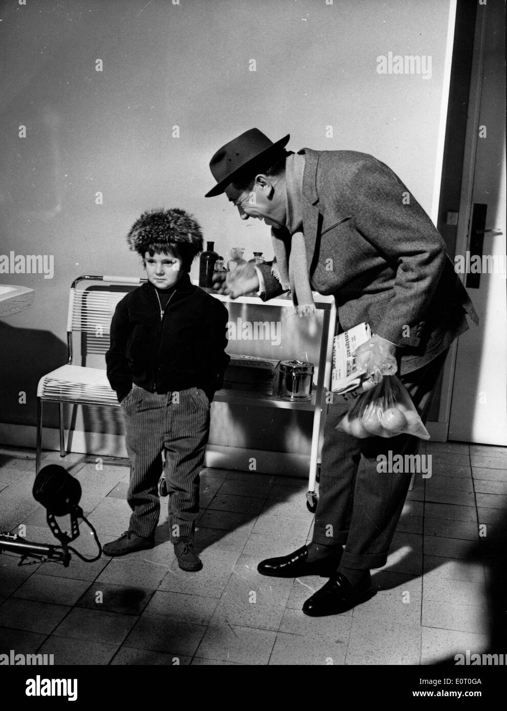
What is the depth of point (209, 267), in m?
3.176
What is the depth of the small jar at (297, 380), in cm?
320.3
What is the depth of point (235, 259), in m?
3.064
